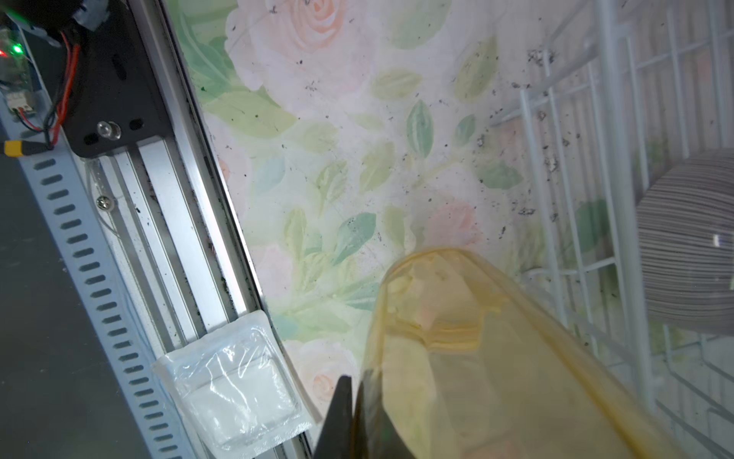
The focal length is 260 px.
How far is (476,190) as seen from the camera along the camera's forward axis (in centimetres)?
19.4

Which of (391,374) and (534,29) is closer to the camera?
(391,374)

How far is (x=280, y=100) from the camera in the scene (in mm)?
185

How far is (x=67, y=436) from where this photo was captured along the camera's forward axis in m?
0.230

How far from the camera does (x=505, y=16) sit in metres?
0.175

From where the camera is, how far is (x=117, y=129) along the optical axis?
181mm

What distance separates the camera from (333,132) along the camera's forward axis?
0.188 meters

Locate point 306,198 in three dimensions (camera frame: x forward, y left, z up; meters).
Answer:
(0.196, 0.041, 0.031)

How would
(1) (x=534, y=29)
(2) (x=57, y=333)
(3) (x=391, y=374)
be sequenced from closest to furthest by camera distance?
(3) (x=391, y=374), (1) (x=534, y=29), (2) (x=57, y=333)

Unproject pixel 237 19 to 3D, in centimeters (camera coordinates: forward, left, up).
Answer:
(17.7, 8.4, 14.4)

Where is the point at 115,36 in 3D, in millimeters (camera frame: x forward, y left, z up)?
(170, 161, 128)

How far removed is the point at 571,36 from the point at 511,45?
0.133ft

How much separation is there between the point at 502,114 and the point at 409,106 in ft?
0.222

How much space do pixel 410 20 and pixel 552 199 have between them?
159mm

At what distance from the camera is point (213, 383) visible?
21.4 centimetres

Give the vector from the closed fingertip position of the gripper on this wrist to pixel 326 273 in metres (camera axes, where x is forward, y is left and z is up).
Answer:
(0.111, 0.026, 0.028)

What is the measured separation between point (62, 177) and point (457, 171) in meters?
0.298

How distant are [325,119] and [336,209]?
0.062m

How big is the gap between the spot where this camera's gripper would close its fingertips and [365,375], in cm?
0.8

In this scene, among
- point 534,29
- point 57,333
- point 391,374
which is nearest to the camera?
point 391,374

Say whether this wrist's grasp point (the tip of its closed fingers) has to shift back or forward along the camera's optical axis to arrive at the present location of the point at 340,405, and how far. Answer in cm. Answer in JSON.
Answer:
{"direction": "back", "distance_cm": 1.9}

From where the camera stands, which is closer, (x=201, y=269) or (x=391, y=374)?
(x=391, y=374)

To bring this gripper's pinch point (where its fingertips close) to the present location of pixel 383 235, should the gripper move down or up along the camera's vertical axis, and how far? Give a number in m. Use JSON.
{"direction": "up", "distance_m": 0.055}

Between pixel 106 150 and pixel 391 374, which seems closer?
pixel 391 374

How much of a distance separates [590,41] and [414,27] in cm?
12.1

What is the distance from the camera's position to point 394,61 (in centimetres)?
18.0

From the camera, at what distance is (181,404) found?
0.214 m
